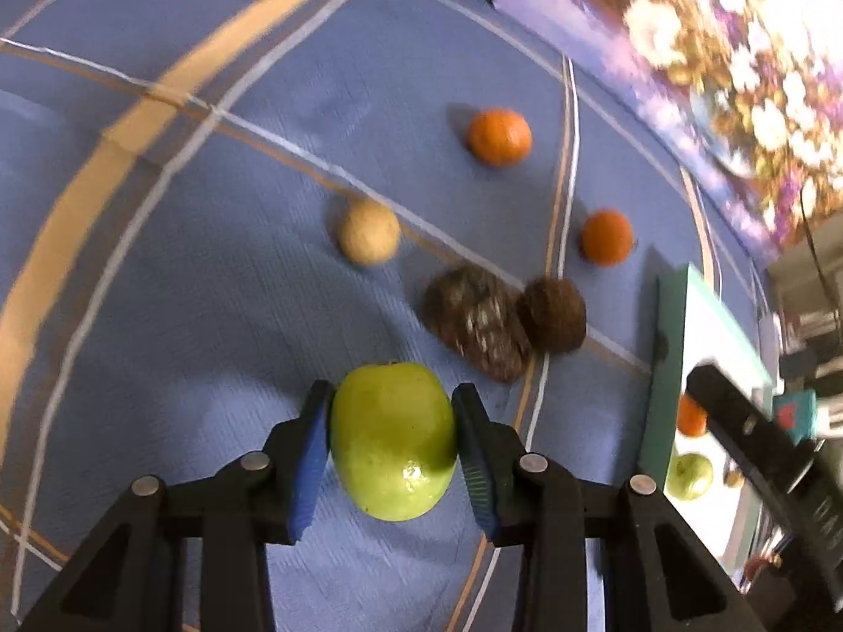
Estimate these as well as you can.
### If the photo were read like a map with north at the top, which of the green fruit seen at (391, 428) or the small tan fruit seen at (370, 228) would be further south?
the green fruit

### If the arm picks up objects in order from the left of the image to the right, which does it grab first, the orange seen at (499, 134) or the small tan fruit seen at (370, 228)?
the small tan fruit

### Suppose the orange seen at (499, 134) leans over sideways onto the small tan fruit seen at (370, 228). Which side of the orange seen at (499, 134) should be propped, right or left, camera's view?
left

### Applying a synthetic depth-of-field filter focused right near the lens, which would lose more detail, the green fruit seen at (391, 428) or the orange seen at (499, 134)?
the orange

